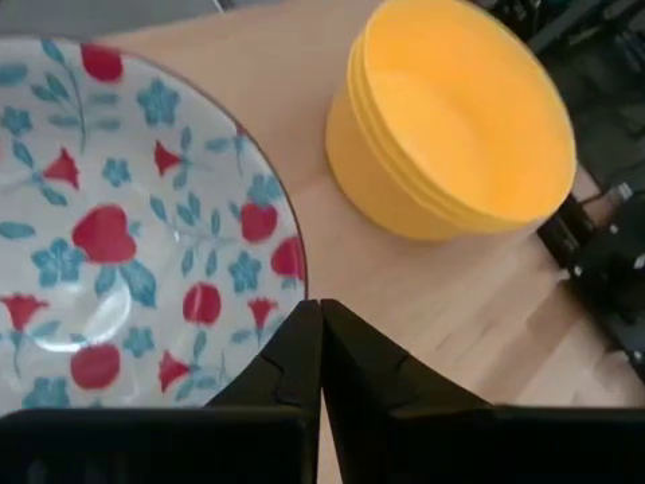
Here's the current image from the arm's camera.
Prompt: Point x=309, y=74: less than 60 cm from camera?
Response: yes

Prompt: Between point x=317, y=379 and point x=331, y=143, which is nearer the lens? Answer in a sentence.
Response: Point x=317, y=379 is nearer the lens.

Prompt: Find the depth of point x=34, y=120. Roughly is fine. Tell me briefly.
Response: Maybe 11 cm.

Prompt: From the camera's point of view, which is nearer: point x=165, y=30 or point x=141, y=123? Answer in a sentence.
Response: It's point x=141, y=123.

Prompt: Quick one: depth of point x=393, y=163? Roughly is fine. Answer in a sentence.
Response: It's roughly 18 cm from the lens.

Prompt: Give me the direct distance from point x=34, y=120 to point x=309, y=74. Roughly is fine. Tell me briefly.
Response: Around 16 cm.

